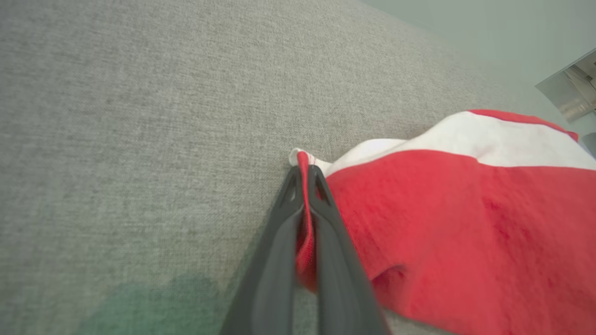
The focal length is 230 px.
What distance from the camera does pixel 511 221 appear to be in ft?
0.389

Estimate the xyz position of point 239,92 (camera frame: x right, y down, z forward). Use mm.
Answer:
(-30, -34, 115)

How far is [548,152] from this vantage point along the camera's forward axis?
0.139m

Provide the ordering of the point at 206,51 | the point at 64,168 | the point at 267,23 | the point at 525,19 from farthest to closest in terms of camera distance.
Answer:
the point at 525,19 > the point at 267,23 > the point at 206,51 > the point at 64,168

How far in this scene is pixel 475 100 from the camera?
0.221 meters

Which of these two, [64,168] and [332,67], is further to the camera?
[332,67]

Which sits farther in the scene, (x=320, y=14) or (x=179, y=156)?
(x=320, y=14)

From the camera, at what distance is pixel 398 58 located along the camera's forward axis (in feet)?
0.654

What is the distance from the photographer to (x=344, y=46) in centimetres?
17.4

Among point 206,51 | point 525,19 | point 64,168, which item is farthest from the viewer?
point 525,19

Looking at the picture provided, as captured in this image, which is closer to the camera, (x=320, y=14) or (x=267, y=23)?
(x=267, y=23)

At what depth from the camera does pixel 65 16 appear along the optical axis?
9.9 cm

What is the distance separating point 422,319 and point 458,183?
0.063 meters

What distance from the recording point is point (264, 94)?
0.120 metres

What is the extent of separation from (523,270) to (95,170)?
0.645 ft

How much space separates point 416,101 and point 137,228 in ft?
0.612

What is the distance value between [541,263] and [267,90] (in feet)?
0.553

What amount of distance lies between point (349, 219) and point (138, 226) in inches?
2.87

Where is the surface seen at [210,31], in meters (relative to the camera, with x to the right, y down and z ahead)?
(-0.050, -0.073, 0.128)

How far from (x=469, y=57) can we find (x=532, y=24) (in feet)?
2.057

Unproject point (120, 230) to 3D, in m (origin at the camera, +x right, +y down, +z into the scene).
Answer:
(-0.059, 0.024, 0.072)

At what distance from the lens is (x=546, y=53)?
74.2cm

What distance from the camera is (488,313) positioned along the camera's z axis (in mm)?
100
